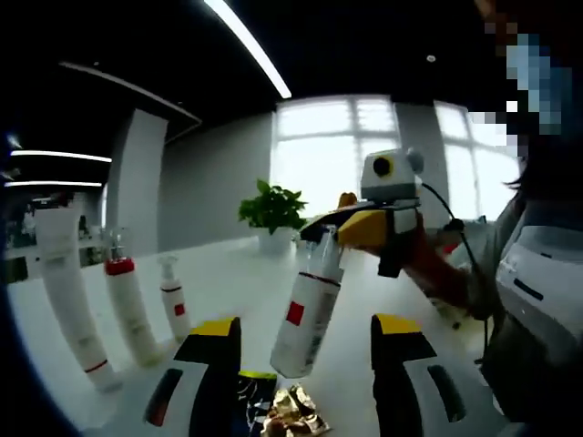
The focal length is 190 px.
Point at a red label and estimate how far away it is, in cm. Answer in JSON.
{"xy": [296, 309], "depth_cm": 12.4}
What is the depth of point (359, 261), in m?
0.73
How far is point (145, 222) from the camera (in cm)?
211.9
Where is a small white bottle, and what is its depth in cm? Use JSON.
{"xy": [173, 295], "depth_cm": 20.8}
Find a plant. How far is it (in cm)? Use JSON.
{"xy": [274, 208], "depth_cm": 95.9}
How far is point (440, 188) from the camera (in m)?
2.00
